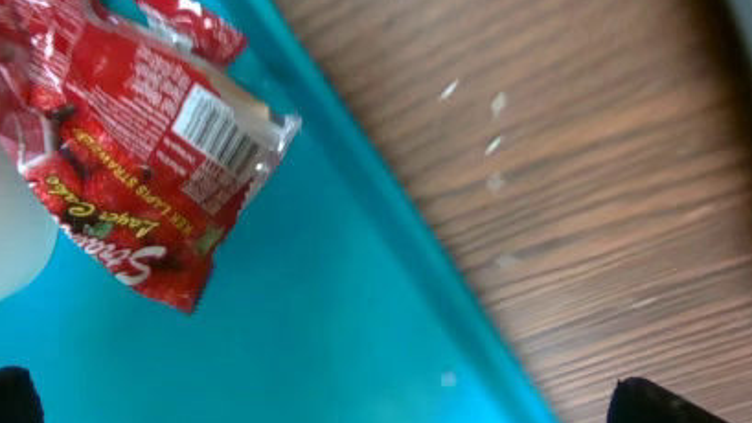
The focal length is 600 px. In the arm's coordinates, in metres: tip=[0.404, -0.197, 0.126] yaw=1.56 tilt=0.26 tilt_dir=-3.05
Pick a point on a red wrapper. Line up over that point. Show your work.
Red wrapper: at (146, 148)
Spot straight below the gripper: (331, 218)
Gap right in the picture ~ -0.060 m
Gap up in the picture ~ 0.026 m
Picture right, in the arm's axes = (cos(yaw), sin(yaw)) = (cos(1.56), sin(1.56)) = (0.011, 1.000)
Picture up, in the arm's axes = (-sin(yaw), cos(yaw)) = (-1.000, 0.011)
Move = gap right * picture right + gap up * picture up = -0.060 * (0.011, 1.000) + 0.026 * (-1.000, 0.011) = (-0.027, -0.060) m
New position = tip + move = (0.404, -0.197) + (-0.027, -0.060) = (0.377, -0.257) m
Length of the move = sqrt((-0.027)**2 + (-0.060)**2) = 0.066 m
Lined up already (within 0.02 m)? 0.066 >= 0.02, so no
